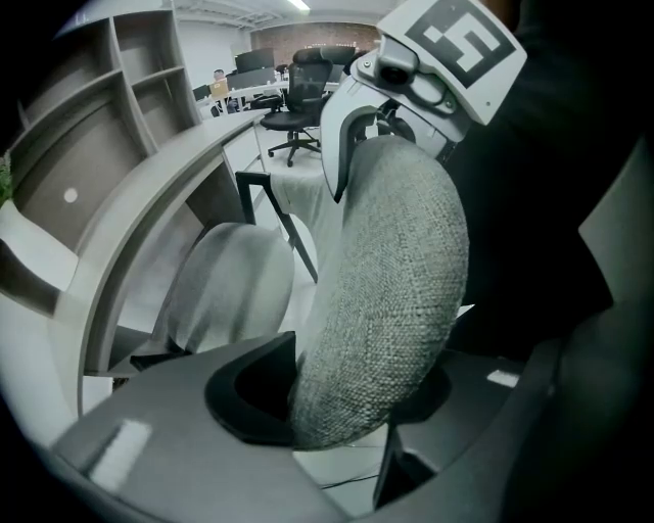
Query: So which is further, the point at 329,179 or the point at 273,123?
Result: point at 273,123
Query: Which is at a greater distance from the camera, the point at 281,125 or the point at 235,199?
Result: point at 281,125
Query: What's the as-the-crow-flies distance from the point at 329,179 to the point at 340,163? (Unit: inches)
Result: 0.7
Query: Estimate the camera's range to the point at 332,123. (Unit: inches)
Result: 4.1
